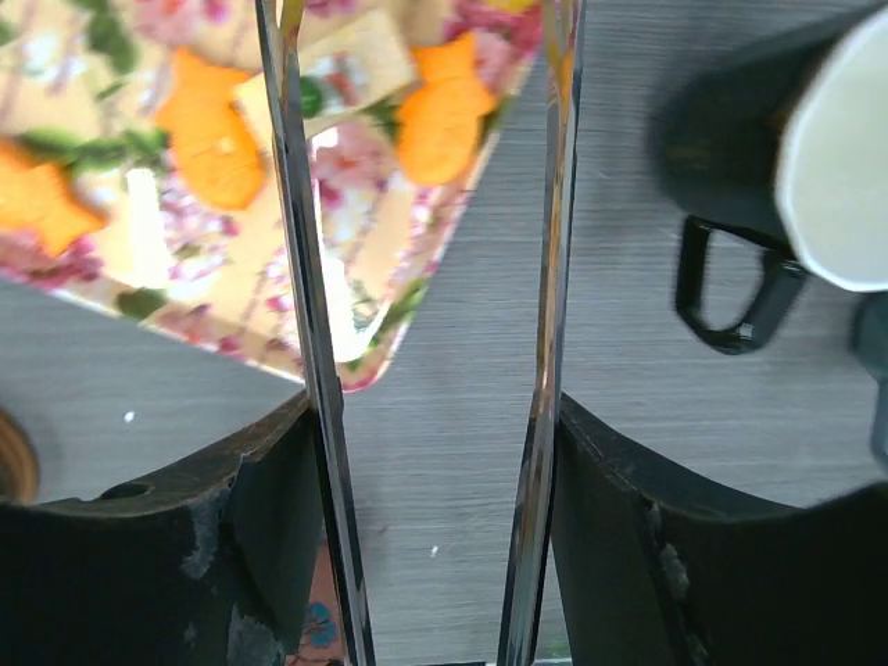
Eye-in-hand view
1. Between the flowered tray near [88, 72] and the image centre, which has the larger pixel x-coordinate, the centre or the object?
the centre
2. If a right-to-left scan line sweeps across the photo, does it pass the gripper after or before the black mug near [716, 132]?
after
